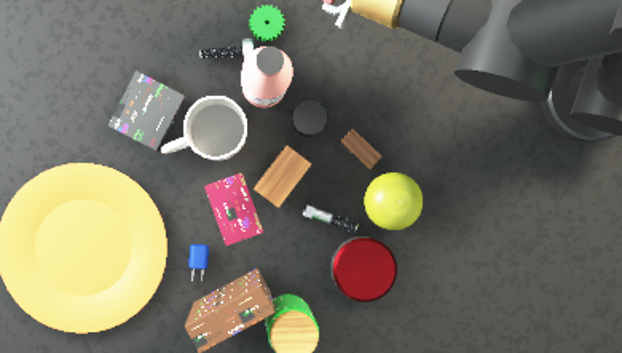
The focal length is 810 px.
Q: the depth at the box @ column 228, row 310?
a: 91.1 cm
b: 136.9 cm
A: a: 91.1 cm
Q: How far is the cylinder @ column 310, row 117 from me, looking through this camera?
a: 107.0 cm
b: 180.8 cm
A: a: 107.0 cm
Q: I'd like the distance from the camera to the spot at pixel column 85, row 321.
a: 106.3 cm
b: 220.8 cm
A: a: 106.3 cm
Q: Tell me the distance from the camera to the spot at pixel column 142, row 104.
a: 167.1 cm
b: 105.6 cm
A: b: 105.6 cm
Q: depth of the spot at pixel column 147, row 128
a: 53.4 cm
b: 27.0 cm
c: 105.7 cm
A: c: 105.7 cm
Q: i need the depth for the spot at pixel column 249, row 195
a: 230.9 cm
b: 109.4 cm
c: 51.8 cm
d: 487.6 cm
A: b: 109.4 cm
